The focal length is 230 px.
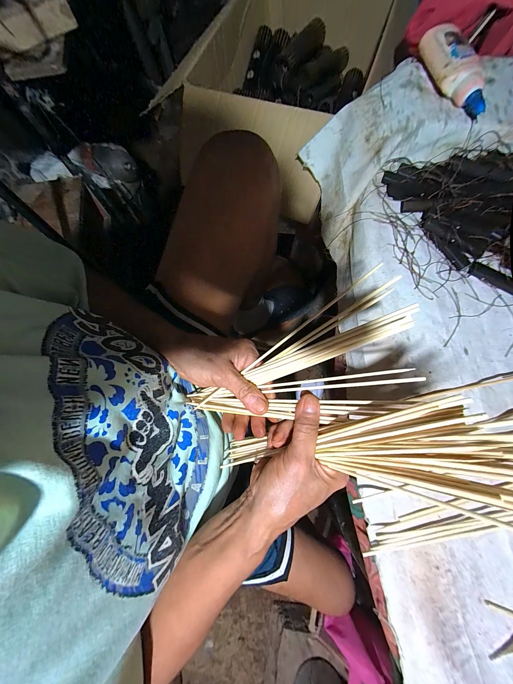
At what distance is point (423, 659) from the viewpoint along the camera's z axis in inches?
7.50

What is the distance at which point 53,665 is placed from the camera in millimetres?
126

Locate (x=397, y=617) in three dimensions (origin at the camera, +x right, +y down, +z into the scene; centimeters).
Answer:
(12.4, 24.3, 20.0)

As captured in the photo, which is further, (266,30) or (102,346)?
(266,30)

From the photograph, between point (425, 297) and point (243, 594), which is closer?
point (425, 297)

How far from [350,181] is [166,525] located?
0.465 m

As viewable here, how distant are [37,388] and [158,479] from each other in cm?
14.0

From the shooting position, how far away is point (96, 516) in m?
0.163

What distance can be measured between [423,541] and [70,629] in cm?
28.2

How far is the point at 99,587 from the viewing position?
15.3cm

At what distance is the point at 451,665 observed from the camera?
0.190 metres

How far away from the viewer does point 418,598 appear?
20.5 centimetres

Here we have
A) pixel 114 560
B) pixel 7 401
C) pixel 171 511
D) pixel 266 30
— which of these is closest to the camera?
pixel 7 401

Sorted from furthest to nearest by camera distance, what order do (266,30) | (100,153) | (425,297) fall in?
(100,153) > (266,30) > (425,297)

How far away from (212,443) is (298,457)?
13.1 centimetres

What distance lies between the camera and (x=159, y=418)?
24.4 cm

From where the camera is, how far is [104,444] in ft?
0.581

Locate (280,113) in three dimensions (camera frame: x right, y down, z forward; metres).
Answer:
(0.040, -0.383, 0.381)

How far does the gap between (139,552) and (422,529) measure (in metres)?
0.258

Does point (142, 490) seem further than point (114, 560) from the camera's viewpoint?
Yes

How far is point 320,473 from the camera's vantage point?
19.8cm

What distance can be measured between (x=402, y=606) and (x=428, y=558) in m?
0.047

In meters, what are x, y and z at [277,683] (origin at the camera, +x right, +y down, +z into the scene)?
(0.061, 0.971, 0.646)
